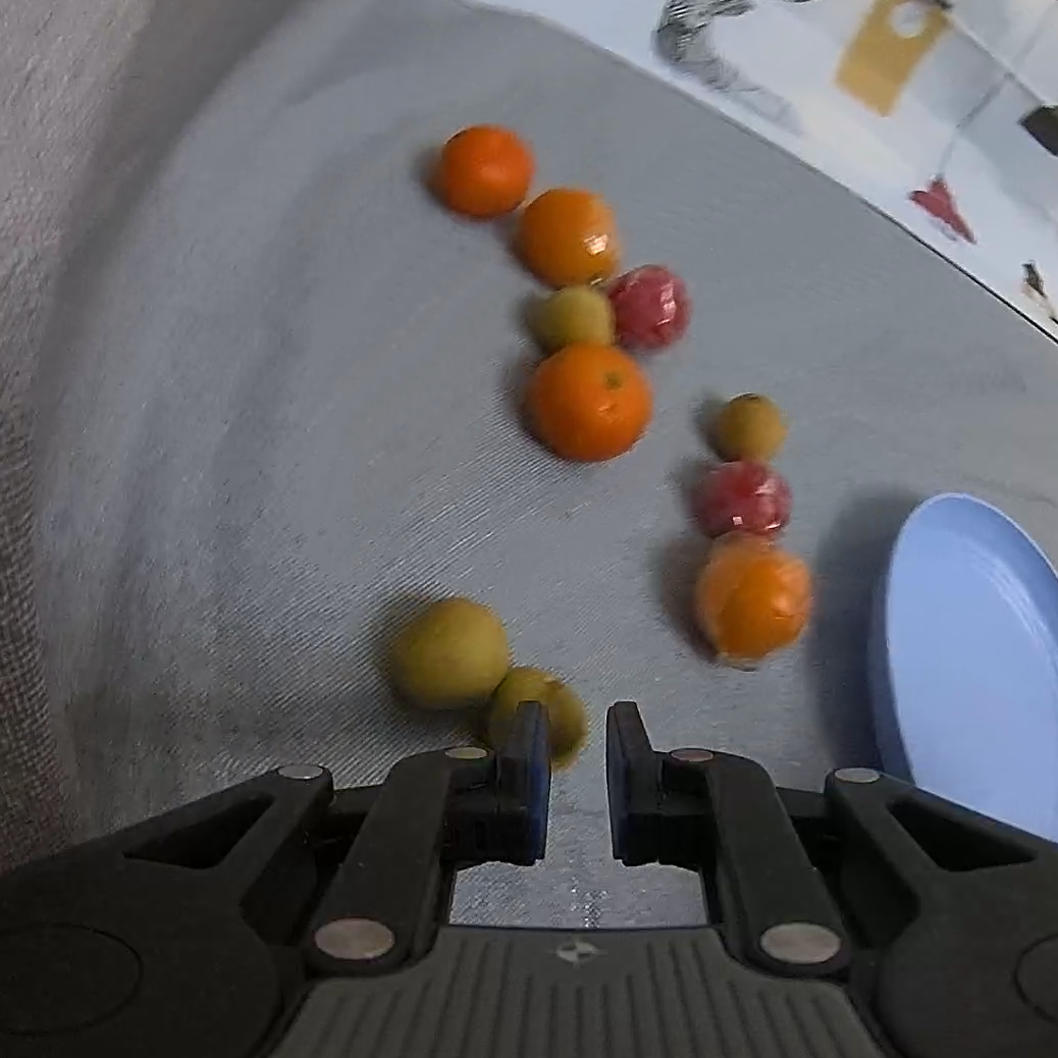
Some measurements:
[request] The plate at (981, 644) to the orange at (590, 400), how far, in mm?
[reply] Best guess: 226 mm.
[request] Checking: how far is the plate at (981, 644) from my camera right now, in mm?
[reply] It's 320 mm away.
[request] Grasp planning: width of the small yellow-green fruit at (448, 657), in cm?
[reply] I'd estimate 3.0 cm.
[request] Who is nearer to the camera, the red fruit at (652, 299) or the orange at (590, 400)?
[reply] The orange is in front.
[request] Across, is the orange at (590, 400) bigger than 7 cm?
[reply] No.
